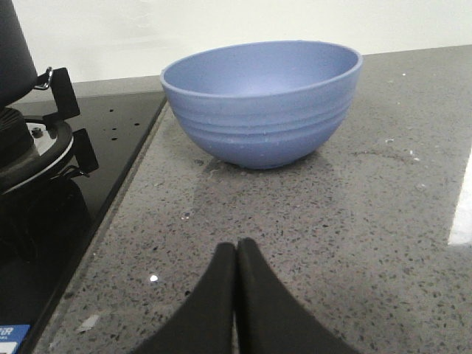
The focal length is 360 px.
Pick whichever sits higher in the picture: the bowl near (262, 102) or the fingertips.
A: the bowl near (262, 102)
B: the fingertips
A
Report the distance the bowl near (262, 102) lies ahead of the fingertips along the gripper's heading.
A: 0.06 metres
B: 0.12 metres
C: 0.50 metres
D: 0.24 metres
B
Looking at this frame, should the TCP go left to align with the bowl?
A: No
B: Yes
A
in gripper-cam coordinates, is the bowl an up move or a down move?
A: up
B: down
A
